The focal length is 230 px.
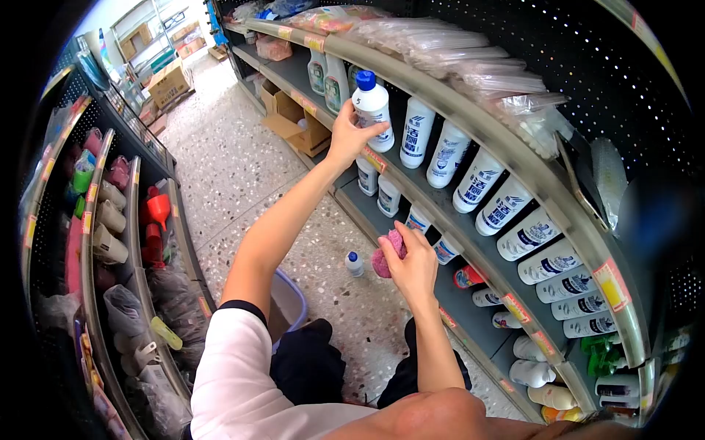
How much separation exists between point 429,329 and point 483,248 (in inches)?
9.99

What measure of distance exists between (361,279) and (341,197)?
344 mm

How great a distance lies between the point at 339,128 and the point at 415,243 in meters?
0.235

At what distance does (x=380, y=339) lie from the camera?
798 millimetres

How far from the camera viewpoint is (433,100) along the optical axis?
0.904ft

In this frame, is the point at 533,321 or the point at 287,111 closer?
the point at 533,321

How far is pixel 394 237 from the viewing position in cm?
35.4

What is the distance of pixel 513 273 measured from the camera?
438 mm

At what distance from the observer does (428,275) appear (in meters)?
0.321

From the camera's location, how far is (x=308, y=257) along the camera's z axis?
0.942 meters

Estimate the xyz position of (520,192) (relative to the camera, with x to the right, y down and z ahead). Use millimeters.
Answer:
(261, -51, 305)

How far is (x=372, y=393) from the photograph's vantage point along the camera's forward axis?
27.89 inches

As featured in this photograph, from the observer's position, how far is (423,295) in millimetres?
316

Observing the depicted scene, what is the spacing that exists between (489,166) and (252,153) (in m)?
1.238

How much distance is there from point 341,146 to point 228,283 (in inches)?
11.05

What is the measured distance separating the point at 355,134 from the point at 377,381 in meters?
0.853

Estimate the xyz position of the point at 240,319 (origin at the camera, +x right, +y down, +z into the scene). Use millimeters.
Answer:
(-132, 104, 202)

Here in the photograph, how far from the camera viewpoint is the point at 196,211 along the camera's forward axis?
39.85 inches

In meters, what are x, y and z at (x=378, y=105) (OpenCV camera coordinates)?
(0.025, -0.189, 0.328)
